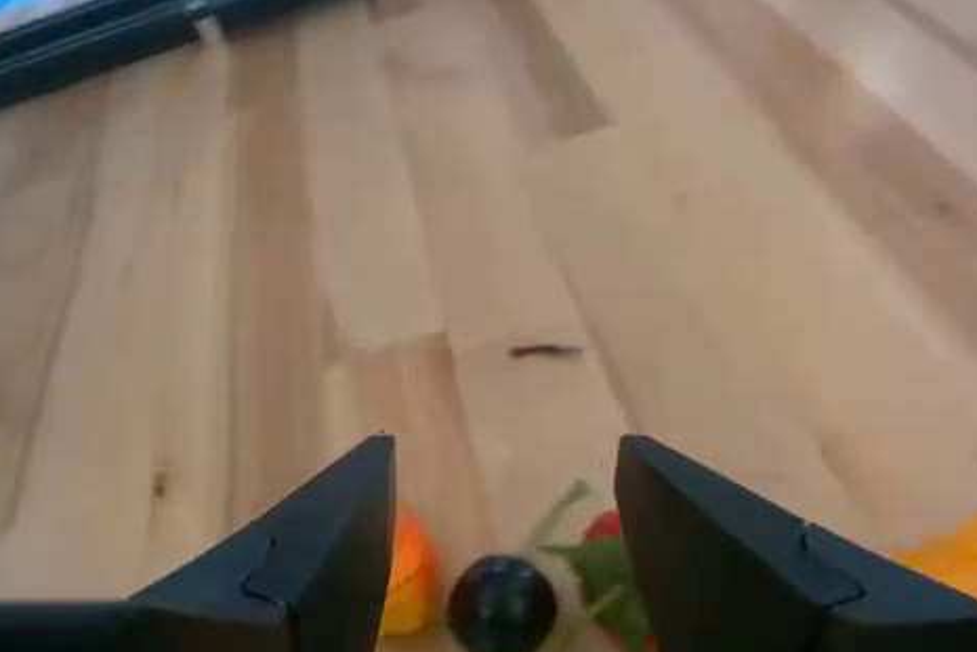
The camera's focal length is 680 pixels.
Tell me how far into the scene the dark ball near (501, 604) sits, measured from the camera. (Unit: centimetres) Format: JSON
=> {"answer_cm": 14.7}
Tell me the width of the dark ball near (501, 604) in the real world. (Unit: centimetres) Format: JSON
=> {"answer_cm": 2.3}
